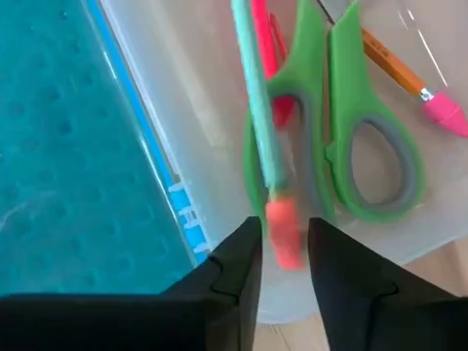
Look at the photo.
Question: Which way, right or left, would the orange pencil near [406, 83] travel in the picture if someone kicked it straight at the teal lid near [35, 146]?
Answer: left

Question: If the teal lid near [35, 146] is the target, is a rightward correction in the camera view the wrong move?
Answer: yes

